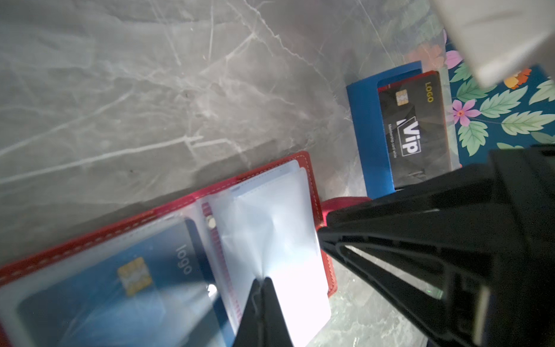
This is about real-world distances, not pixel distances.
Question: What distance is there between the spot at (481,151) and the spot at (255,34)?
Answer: 64.5 cm

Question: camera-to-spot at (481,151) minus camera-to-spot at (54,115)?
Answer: 44.6 cm

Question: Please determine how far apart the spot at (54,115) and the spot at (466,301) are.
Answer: 15.8 cm

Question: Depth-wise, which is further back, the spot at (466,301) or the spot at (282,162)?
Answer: the spot at (282,162)

